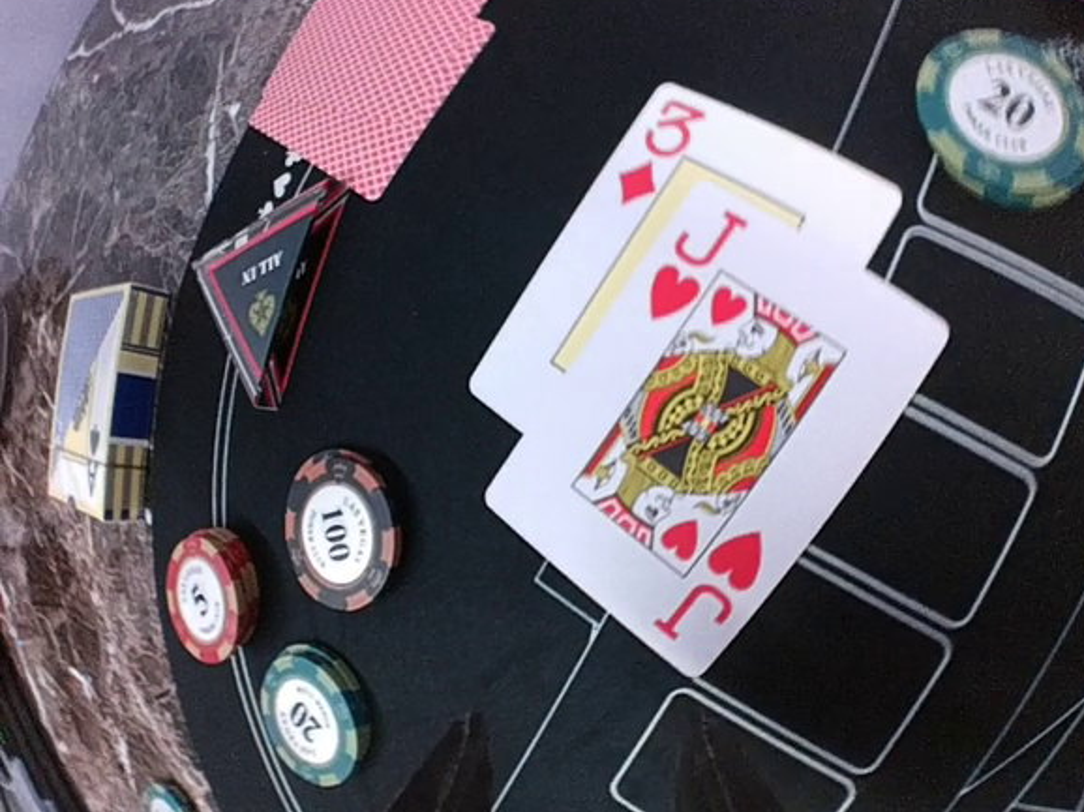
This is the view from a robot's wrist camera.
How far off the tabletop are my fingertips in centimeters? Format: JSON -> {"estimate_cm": 3.7}
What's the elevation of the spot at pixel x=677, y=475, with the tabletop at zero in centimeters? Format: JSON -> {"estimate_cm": 0.0}
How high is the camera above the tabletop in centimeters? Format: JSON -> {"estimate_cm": 12.8}
